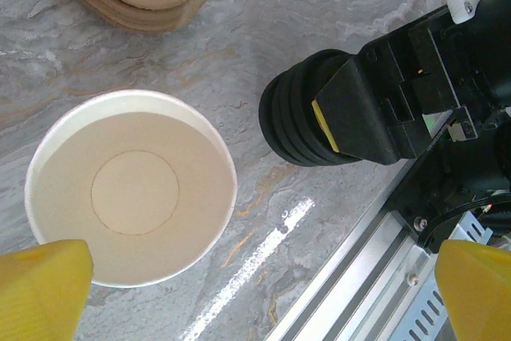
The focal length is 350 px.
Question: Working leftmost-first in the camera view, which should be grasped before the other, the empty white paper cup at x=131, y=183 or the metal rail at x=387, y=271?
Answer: The empty white paper cup.

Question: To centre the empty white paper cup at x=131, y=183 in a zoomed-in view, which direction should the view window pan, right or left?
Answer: Left.

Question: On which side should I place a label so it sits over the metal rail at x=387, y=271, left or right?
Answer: Right.

